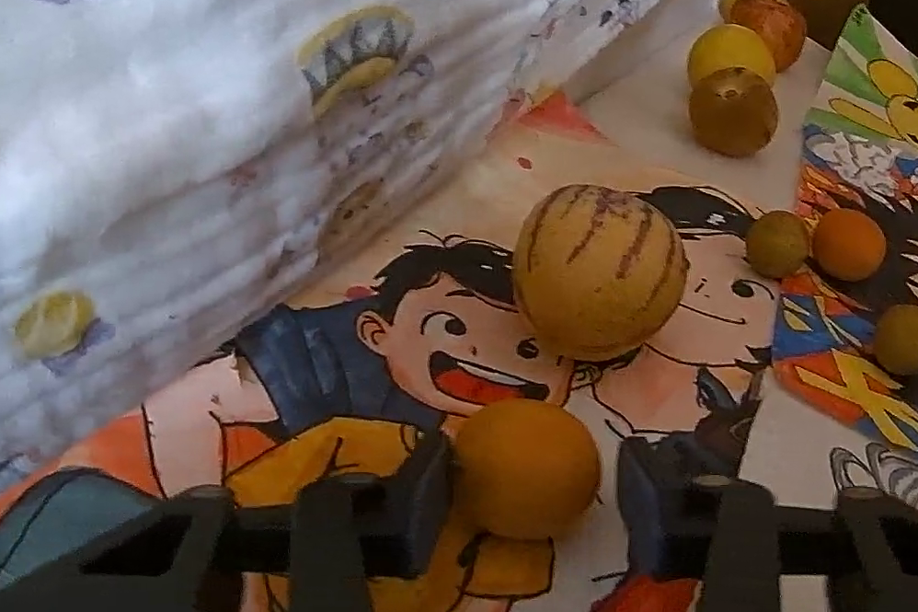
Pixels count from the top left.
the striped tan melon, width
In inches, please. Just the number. 2.0
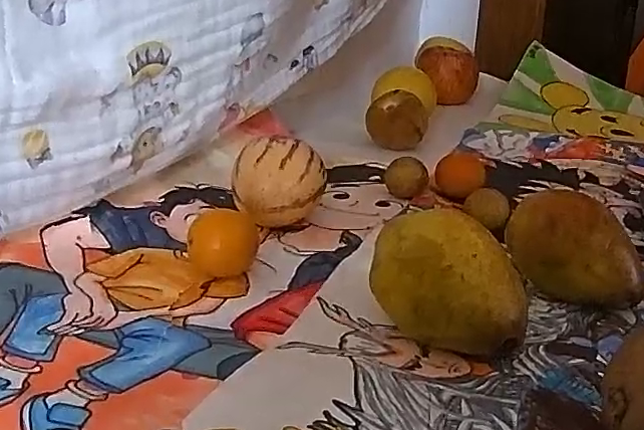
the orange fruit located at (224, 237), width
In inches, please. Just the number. 1.3
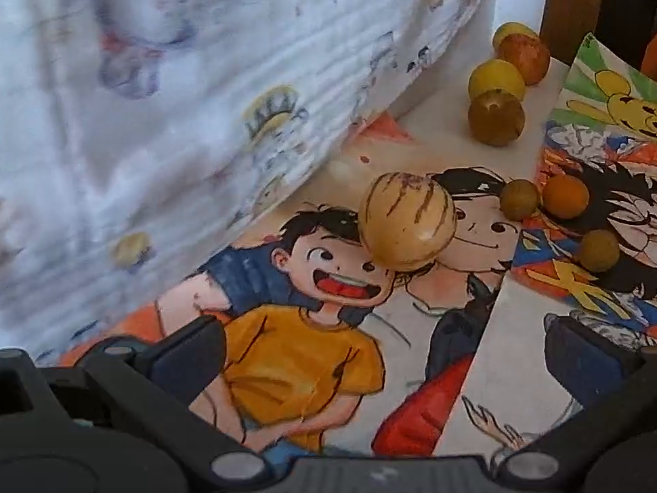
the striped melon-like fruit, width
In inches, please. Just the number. 2.0
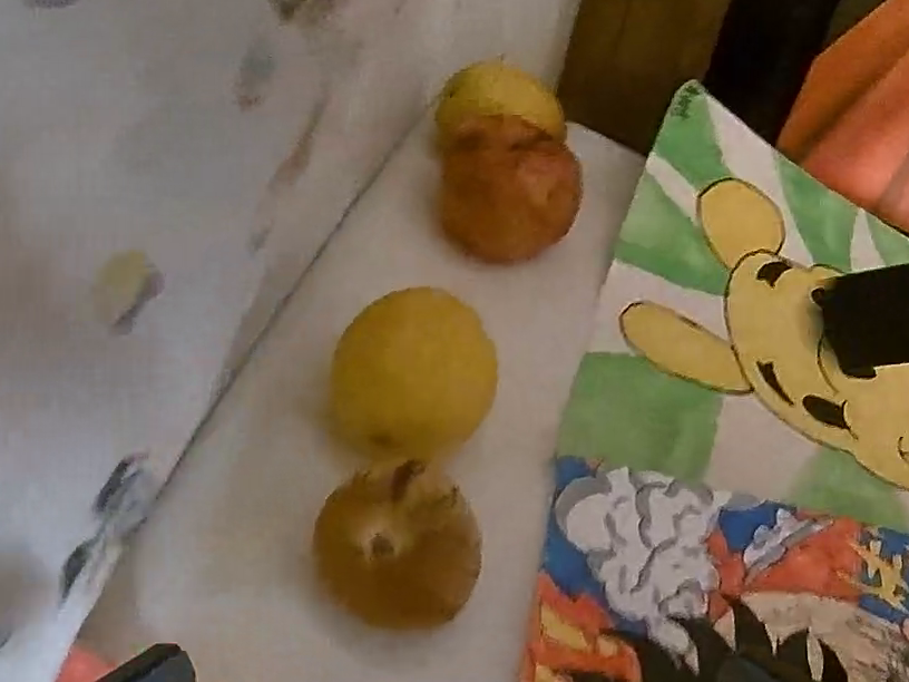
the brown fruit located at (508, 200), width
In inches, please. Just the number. 2.4
